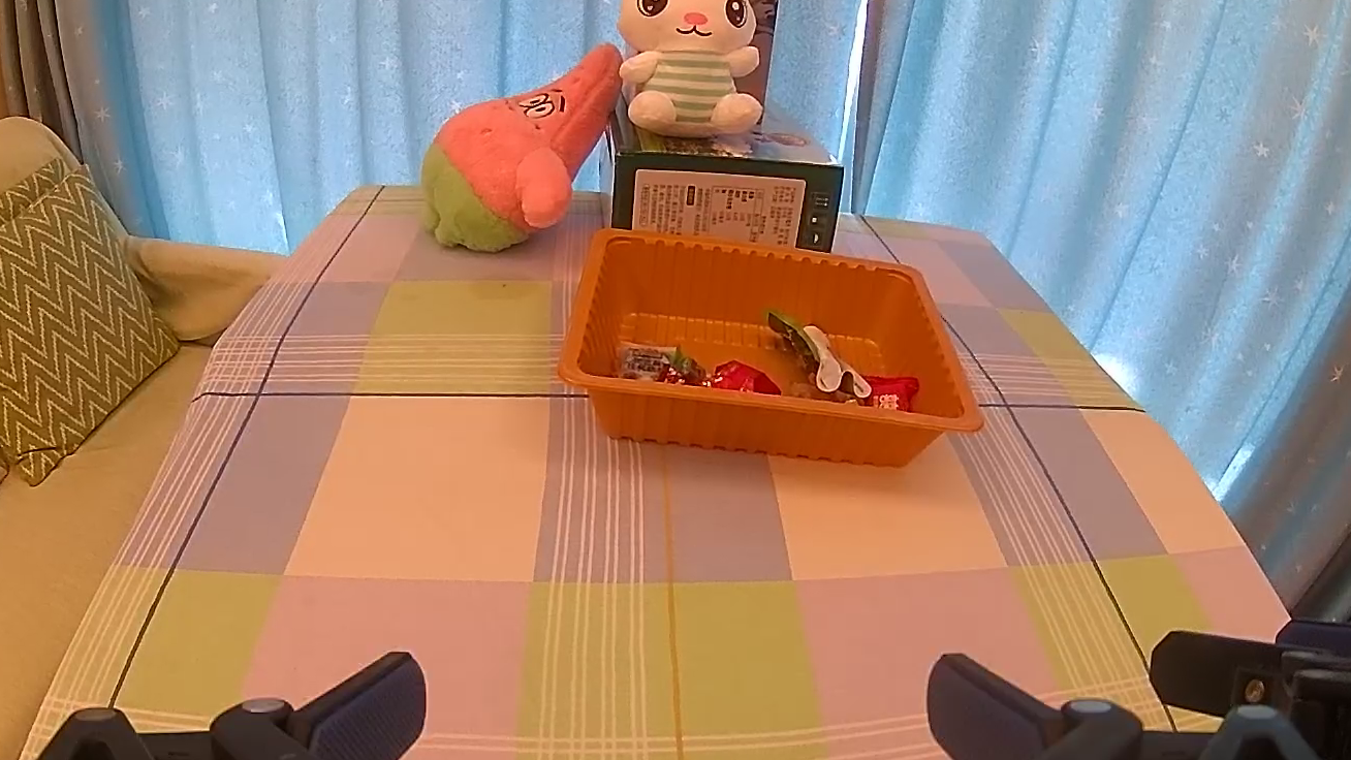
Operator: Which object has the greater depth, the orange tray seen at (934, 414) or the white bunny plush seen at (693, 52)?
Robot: The white bunny plush is farther.
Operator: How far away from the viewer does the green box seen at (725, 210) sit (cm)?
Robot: Roughly 66.7 cm.
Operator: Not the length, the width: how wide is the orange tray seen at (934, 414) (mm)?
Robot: Something like 280 mm.
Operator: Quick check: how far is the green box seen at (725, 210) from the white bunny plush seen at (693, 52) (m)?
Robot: Best guess: 0.149 m.
